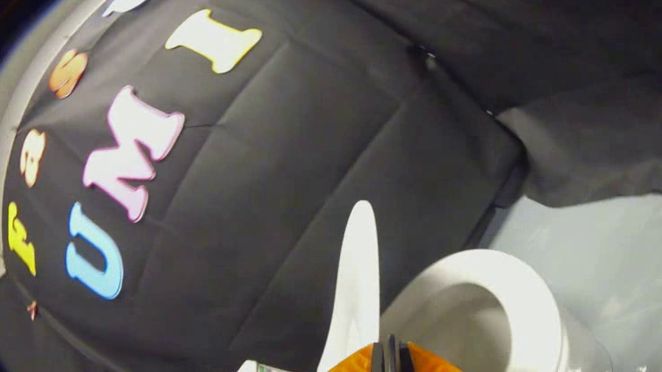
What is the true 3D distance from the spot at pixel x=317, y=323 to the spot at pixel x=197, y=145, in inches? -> Close to 25.8 inches.
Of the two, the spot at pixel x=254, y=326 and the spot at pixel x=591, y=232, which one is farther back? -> I'd go with the spot at pixel x=254, y=326.
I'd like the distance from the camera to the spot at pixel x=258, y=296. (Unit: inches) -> About 29.7 inches from the camera.
